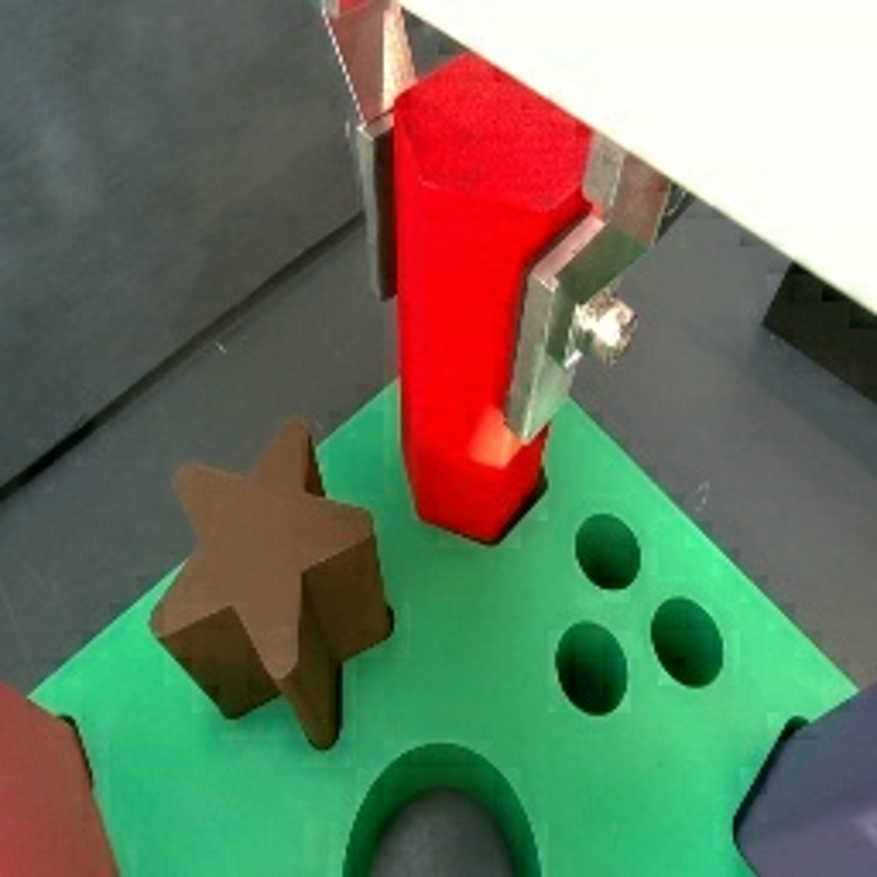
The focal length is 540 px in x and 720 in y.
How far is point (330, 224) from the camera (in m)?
0.329
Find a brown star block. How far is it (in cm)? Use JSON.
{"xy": [282, 587], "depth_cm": 12.6}
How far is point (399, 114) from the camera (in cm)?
12.4
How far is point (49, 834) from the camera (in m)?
0.124
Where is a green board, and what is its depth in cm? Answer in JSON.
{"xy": [604, 680], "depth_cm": 18.2}
